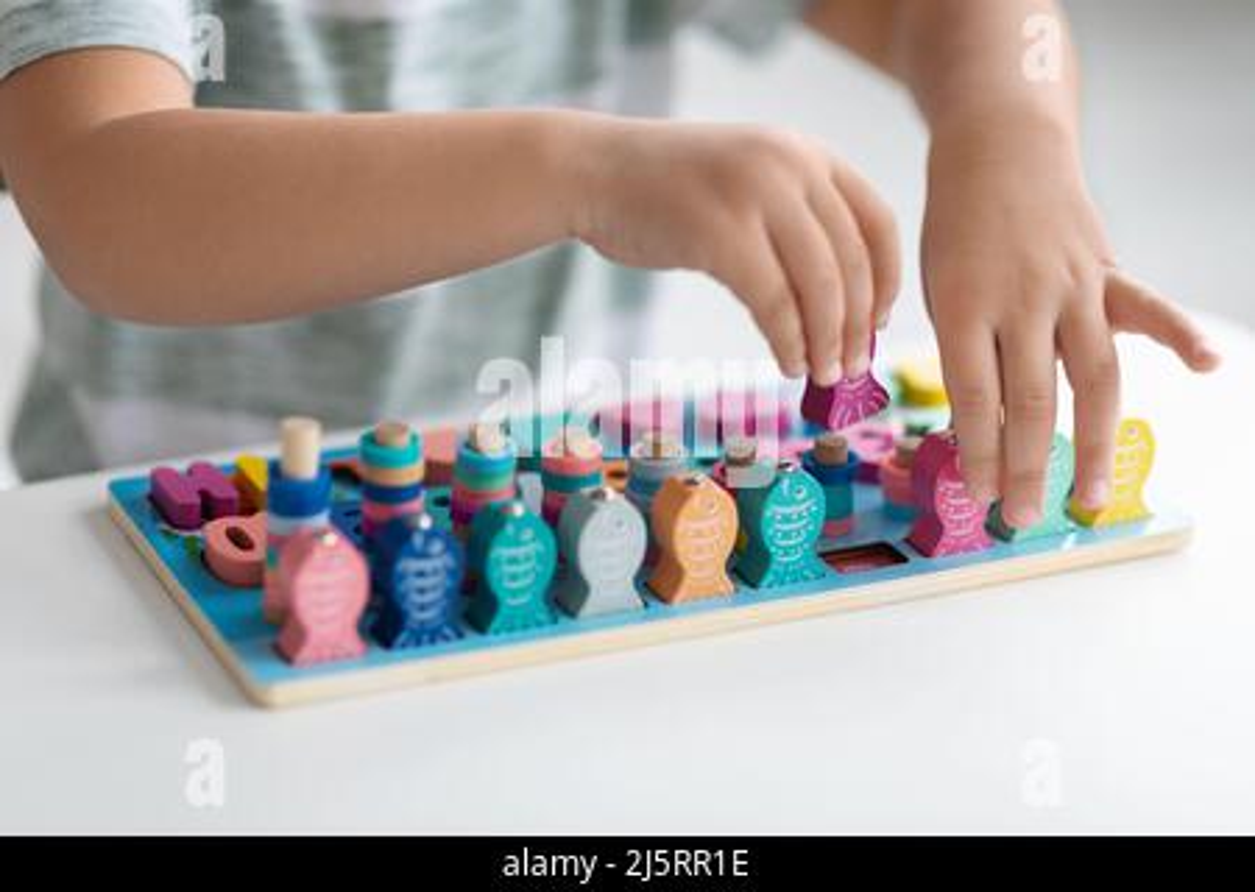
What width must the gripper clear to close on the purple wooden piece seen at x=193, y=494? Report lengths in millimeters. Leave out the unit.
35
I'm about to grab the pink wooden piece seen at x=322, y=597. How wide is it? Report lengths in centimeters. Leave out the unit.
3
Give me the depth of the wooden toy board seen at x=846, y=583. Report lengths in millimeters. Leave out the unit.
1159
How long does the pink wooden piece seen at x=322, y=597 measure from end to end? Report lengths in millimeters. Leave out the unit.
45
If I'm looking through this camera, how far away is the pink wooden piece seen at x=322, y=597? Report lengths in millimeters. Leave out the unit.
1075
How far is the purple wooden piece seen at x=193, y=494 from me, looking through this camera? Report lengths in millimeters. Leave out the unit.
1202
